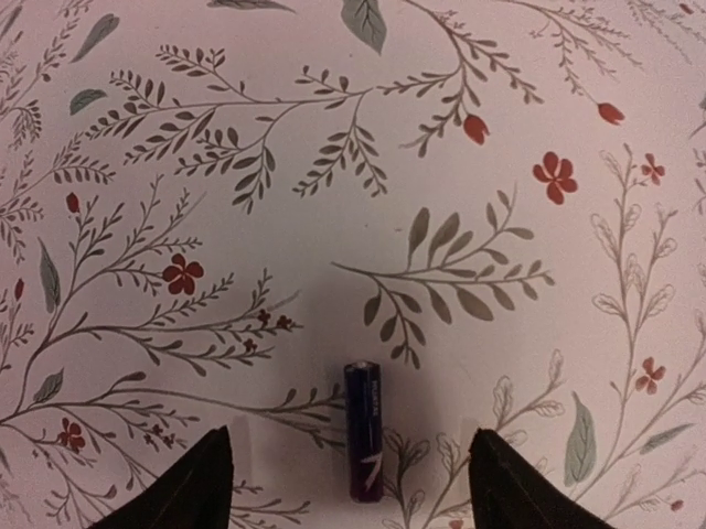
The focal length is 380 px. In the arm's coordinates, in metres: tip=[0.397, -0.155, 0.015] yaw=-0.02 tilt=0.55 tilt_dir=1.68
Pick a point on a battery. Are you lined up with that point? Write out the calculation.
Battery: at (364, 410)
Spot straight below the gripper: (353, 443)
Gap right in the image ≈ 0.004 m
Gap up in the image ≈ 0.011 m
Image right, in the arm's axes = (cos(yaw), sin(yaw)) = (cos(-0.02), sin(-0.02)) = (1.000, -0.020)
Image up, in the arm's axes = (-sin(yaw), cos(yaw)) = (0.020, 1.000)
Move = gap right × image right + gap up × image up = 0.004 × (1.000, -0.020) + 0.011 × (0.020, 1.000) = (0.004, 0.011) m
Goal = tip + move = (0.397, -0.155) + (0.004, 0.011) = (0.401, -0.144) m
Distance to move = √(0.004² + 0.011²) = 0.012 m
Lined up (within 0.02 m)? 0.012 < 0.02, so yes
